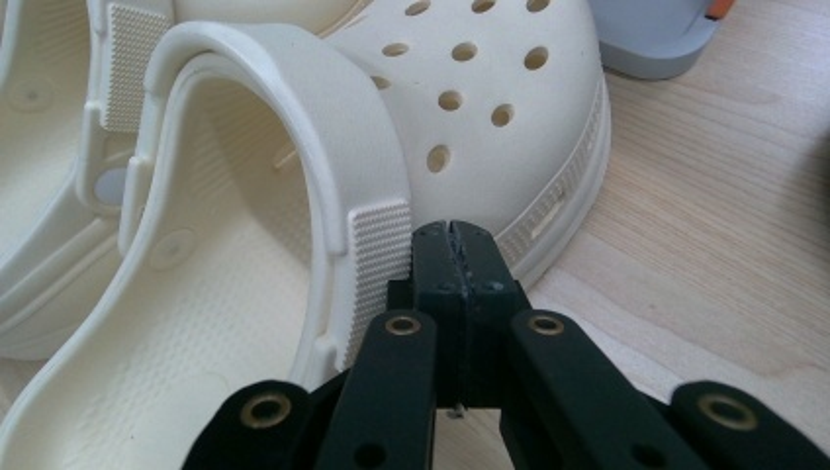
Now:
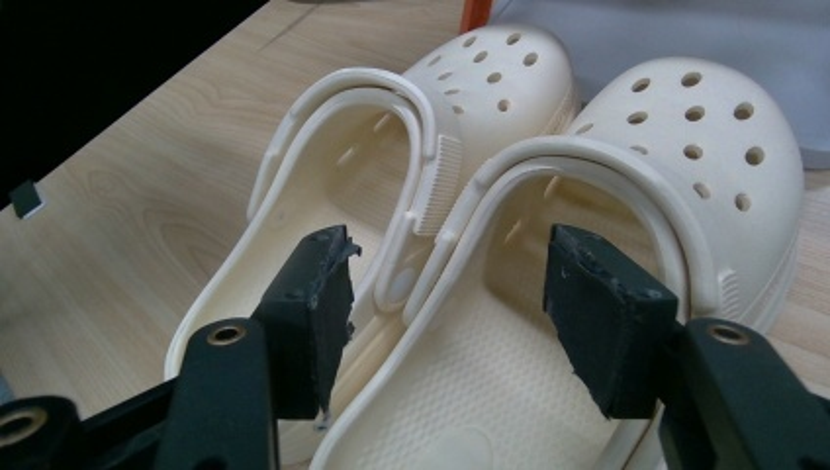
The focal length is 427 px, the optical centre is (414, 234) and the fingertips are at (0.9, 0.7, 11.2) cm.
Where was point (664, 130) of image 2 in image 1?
[441, 23]
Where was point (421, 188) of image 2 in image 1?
[103, 72]
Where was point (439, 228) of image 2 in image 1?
[137, 128]
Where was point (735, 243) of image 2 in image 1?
[470, 167]
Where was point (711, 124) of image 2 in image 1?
[497, 17]
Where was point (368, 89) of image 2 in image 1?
out of view
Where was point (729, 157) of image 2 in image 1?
[504, 59]
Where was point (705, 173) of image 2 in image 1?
[467, 78]
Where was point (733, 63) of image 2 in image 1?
out of view
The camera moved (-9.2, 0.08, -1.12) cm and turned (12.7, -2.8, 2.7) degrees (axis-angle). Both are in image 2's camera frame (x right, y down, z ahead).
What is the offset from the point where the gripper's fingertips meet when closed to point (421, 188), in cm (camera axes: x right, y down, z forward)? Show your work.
Same point in image 1: (103, 72)
Lens distortion: small
With the camera's turn undone = (103, 72) rotated by (-12.7, 2.8, -2.7) degrees = (144, 190)
Parallax in x = 144 - 421 = -277 px
Pixels from centre = 144 - 414 = -270 px
Depth = (focal length · move right - pixels from centre · move ahead) / parallax = (427 · (-9.2) - (-270) · (-1.12)) / (-277) = (-3928.4 - 302.4) / (-277) = -4230.8 / (-277) = 15.3 cm
Right of the camera = (x - centre x) · depth / focal length = (421 - 414) · 15.3 / 427 = 0.3 cm
Down from the camera = (y - centre y) · depth / focal length = (188 - 234) · 15.3 / 427 = -1.6 cm
Offset = (right, down, depth) - fingertips = (0.3, -1.6, 15.3) - (0.9, 0.7, 11.2) = (-0.6, -2.3, 4.1) cm
Between the fingers? no
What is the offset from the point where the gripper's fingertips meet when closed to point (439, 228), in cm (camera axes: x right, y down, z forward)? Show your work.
Same point in image 1: (137, 128)
Lens distortion: small
With the camera's turn undone = (137, 128) rotated by (-12.7, 2.8, -2.7) degrees = (170, 238)
Parallax in x = 170 - 439 = -269 px
Pixels from centre = 170 - 414 = -244 px
Depth = (focal length · move right - pixels from centre · move ahead) / parallax = (427 · (-9.2) - (-244) · (-1.12)) / (-269) = (-3928.4 - 273.28) / (-269) = -4201.68 / (-269) = 15.6 cm
Right of the camera = (x - centre x) · depth / focal length = (439 - 414) · 15.6 / 427 = 0.9 cm
Down from the camera = (y - centre y) · depth / focal length = (228 - 234) · 15.6 / 427 = -0.2 cm
Offset = (right, down, depth) - fingertips = (0.9, -0.2, 15.6) - (0.9, 0.7, 11.2) = (0.0, -0.9, 4.4) cm
Between the fingers? no
